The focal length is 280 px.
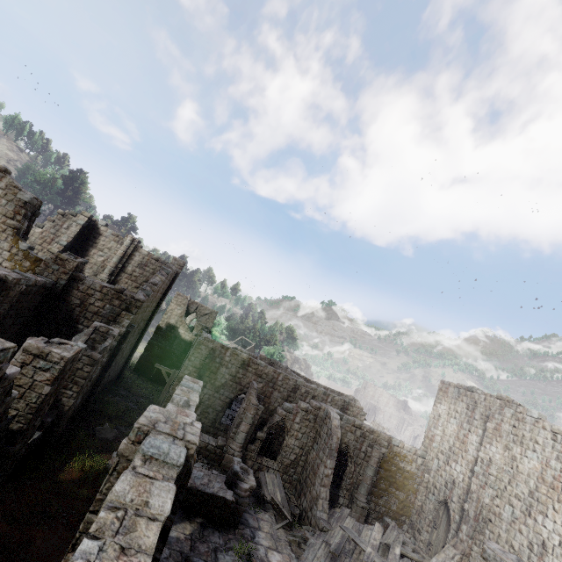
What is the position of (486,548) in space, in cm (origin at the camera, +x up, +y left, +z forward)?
(-752, -579, 790)

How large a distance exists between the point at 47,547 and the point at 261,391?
15.8 metres

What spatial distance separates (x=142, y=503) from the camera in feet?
11.5

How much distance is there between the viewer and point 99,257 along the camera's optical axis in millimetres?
27484

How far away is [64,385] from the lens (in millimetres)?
13297

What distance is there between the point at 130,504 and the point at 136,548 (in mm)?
617

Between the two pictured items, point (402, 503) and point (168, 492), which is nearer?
point (168, 492)

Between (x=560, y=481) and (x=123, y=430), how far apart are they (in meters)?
25.4

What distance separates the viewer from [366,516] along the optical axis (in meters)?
20.6

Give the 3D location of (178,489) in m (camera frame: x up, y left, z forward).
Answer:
(-4.25, 2.08, 5.72)

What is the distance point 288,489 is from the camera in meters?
19.5

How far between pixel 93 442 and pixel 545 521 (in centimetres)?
2434

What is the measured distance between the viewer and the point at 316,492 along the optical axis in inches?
664

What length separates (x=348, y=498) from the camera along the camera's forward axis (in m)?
20.4

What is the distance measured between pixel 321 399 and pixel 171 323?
20987 millimetres

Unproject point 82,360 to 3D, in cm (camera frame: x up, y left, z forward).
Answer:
(-384, 962, 1359)

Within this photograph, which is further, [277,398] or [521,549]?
[277,398]

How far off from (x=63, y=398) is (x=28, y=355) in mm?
5400

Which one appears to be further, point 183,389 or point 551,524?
point 551,524

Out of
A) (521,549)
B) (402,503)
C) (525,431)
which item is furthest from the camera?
(402,503)

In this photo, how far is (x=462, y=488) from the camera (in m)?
19.2

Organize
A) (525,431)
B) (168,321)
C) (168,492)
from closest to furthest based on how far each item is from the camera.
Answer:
1. (168,492)
2. (525,431)
3. (168,321)

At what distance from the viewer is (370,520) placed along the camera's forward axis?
2058cm
